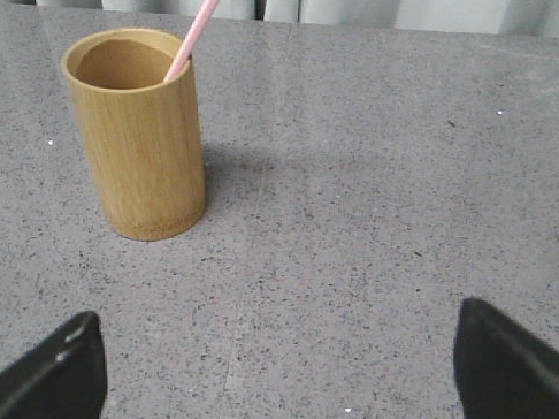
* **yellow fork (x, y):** Not in view
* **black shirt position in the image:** Can't see any black shirt
